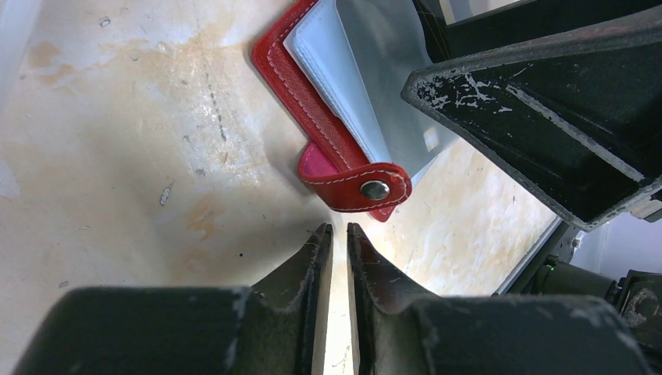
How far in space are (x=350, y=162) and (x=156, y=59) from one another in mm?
78

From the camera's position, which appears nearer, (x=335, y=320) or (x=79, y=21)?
(x=79, y=21)

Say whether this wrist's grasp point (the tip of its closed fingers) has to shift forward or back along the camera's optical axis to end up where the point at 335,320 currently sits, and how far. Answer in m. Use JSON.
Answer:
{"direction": "forward", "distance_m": 0.025}

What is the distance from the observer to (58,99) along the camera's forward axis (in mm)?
83

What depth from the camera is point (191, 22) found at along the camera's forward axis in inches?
3.87

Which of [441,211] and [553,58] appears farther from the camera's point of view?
[441,211]

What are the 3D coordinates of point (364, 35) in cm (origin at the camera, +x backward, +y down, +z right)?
(-13.0, -5.9, 1.1)

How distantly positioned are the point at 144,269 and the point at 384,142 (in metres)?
0.10

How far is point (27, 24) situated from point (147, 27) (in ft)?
0.08

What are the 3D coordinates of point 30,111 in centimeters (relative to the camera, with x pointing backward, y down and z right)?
(-8.1, -1.8, -7.4)

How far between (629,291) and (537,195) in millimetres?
294

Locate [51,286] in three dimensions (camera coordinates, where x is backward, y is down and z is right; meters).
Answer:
(-0.092, 0.027, -0.079)

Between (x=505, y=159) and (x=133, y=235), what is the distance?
12.6 centimetres

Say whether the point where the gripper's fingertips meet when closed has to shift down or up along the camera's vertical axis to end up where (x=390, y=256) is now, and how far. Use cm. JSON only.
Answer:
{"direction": "down", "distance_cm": 2.0}

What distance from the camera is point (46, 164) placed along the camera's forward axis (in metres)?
0.09

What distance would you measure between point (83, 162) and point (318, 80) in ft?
0.25

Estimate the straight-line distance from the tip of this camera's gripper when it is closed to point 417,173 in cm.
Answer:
5.1

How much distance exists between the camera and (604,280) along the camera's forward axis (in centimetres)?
32.7

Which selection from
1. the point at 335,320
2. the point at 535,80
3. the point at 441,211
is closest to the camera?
the point at 535,80

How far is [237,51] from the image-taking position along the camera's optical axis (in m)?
0.11

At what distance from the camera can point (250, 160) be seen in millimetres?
121

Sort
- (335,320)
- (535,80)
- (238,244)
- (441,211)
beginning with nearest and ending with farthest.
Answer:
(535,80)
(238,244)
(335,320)
(441,211)

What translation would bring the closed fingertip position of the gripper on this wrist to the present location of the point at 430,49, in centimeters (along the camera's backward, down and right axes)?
(-0.1, -8.1, 4.2)

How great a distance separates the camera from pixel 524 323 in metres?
0.03

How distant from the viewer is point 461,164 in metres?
0.22

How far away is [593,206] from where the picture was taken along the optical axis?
4.38 inches

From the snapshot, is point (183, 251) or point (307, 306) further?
point (183, 251)
